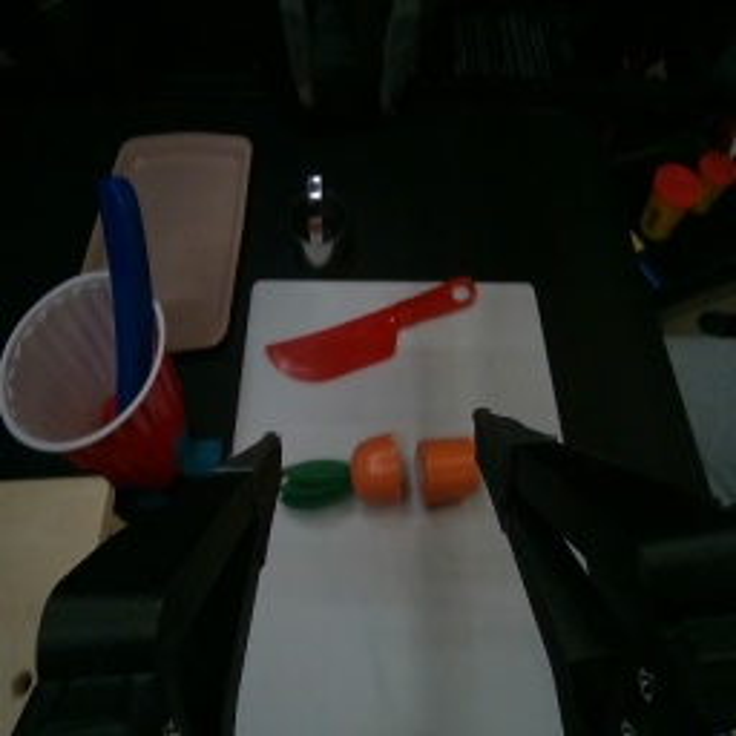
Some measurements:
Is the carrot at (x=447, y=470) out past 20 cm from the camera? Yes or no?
yes

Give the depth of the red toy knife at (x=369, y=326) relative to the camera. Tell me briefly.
Roughly 38.8 cm from the viewpoint.

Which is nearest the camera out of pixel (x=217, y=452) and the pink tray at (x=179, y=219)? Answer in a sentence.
It looks like pixel (x=217, y=452) is nearer.

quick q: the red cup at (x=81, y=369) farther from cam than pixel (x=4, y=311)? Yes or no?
no

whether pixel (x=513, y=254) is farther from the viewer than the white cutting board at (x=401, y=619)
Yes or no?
yes

